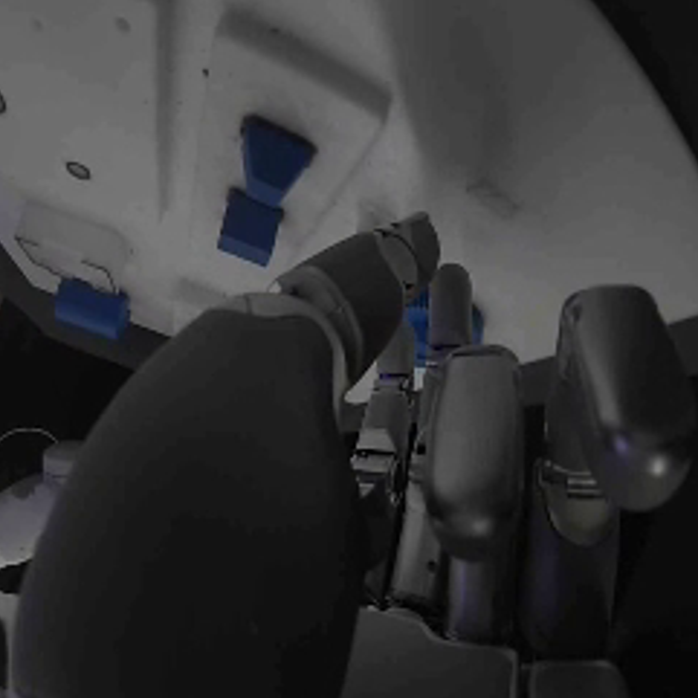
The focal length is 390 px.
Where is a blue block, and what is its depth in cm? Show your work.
Location: (273, 157)
Edge pixels: (249, 196), (283, 129)
Apparent size = √((283 - 249)² + (196 - 129)²) = 75 px
True size ≈ 2.0 cm
Distance = focal length × true size / apparent size = 390 × 2.0 / 75 = 10.4 cm
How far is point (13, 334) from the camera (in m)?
1.336
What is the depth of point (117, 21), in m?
0.081
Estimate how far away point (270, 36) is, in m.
0.089
